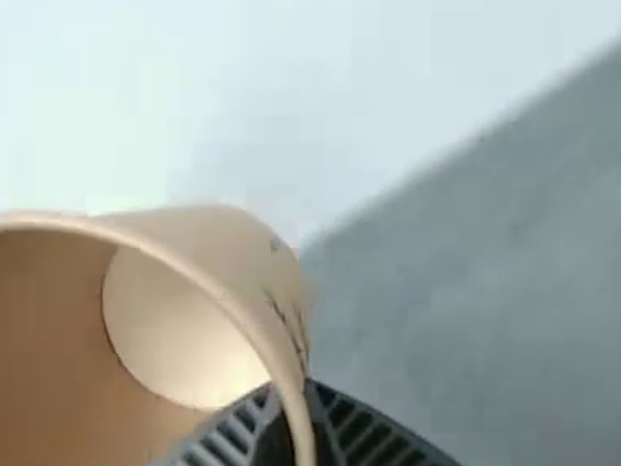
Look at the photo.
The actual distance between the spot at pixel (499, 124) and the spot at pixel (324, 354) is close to 221 mm.
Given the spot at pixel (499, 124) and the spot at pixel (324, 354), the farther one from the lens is the spot at pixel (499, 124).
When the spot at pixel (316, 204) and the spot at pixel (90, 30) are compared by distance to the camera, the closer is the spot at pixel (90, 30).
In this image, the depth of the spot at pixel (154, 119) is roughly 475 mm.
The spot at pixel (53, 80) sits 438 mm from the camera.
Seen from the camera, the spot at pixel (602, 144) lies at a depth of 499 mm.
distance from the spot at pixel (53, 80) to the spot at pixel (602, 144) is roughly 348 mm
